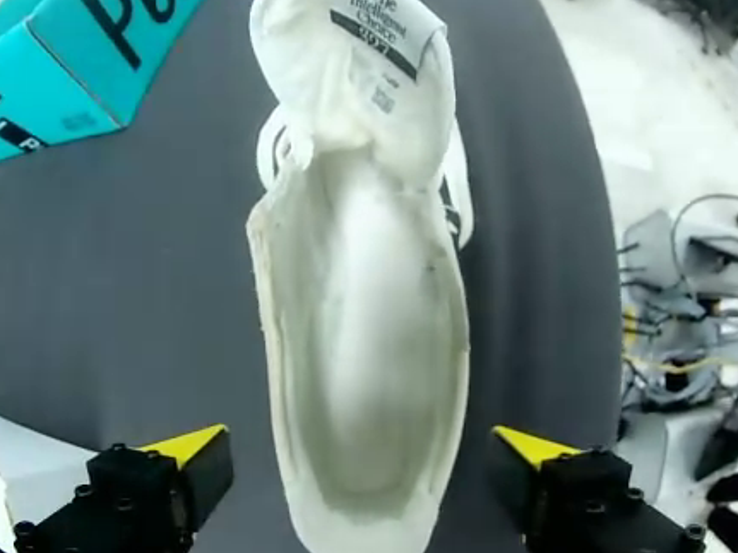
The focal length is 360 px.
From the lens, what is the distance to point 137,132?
10.05 inches

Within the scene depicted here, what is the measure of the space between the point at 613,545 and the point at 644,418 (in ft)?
3.286

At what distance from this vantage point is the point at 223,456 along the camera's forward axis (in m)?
0.101

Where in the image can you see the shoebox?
(96, 14)

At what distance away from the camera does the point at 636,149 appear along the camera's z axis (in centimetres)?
110.6

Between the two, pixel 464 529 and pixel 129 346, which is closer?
pixel 464 529

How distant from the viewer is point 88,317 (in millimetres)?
218

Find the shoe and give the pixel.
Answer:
(362, 288)

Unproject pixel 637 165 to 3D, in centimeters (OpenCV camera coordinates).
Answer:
(105.4, -45.4, 108.7)

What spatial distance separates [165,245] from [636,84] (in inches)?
77.08

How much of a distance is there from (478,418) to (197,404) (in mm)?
178

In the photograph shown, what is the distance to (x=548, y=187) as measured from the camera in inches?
9.27

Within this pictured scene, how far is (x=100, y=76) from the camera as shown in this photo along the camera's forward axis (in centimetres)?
20.2

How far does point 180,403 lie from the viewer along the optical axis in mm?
205

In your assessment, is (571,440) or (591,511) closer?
(591,511)

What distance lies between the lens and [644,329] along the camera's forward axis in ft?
2.600

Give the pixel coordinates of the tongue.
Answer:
(353,38)

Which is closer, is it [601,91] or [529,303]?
[529,303]

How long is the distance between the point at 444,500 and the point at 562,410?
9.6 centimetres

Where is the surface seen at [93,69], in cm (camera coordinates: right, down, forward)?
(-21.9, -17.2, 19.1)
